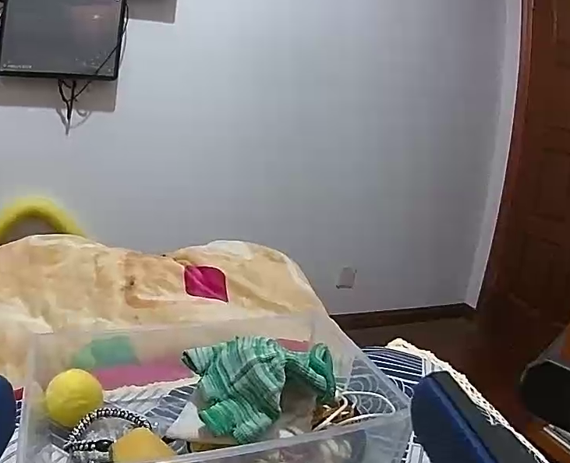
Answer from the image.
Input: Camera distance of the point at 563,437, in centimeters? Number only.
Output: 124.7
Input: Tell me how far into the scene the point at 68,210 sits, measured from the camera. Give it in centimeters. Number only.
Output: 151.0
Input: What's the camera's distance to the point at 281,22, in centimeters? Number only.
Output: 166.8
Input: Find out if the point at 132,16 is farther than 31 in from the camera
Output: yes
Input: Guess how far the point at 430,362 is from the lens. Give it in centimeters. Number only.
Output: 49.9
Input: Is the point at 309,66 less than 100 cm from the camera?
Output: no
